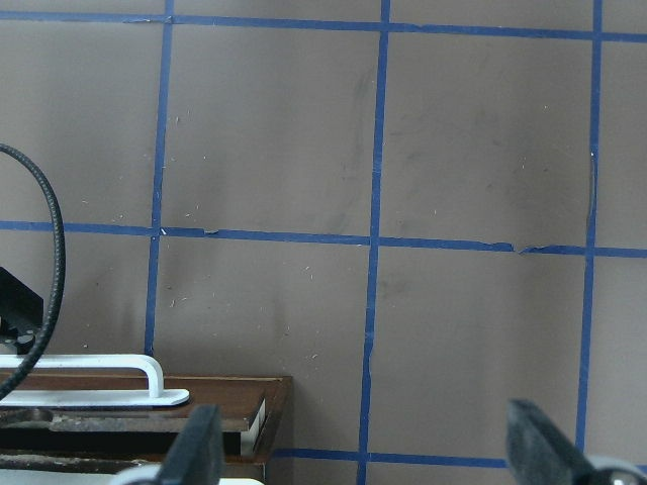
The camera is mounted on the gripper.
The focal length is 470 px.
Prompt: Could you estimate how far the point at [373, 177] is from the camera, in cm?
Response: 51.9 cm.

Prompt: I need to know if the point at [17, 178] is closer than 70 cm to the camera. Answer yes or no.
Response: Yes.

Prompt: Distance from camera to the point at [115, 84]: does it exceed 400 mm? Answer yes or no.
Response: Yes.

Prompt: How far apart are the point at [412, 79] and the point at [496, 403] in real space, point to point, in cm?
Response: 36.9 cm.

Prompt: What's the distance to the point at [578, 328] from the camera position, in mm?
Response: 514 mm.

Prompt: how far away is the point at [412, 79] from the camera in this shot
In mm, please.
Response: 519 mm.

